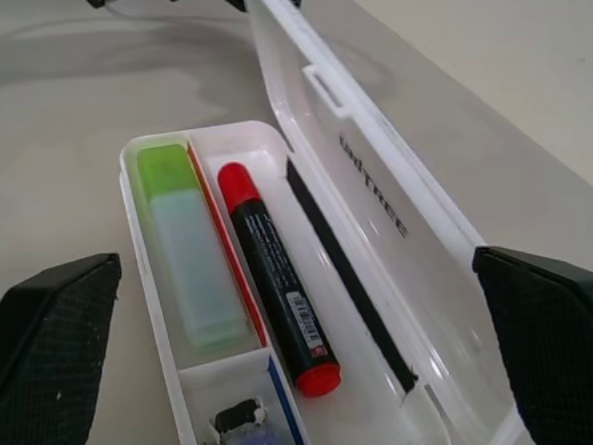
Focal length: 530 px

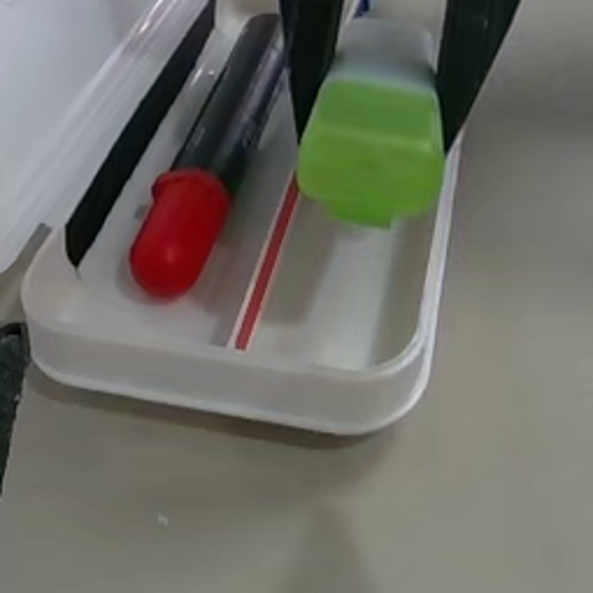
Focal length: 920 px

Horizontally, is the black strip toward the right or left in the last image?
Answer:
left
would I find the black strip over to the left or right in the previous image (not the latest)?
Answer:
right
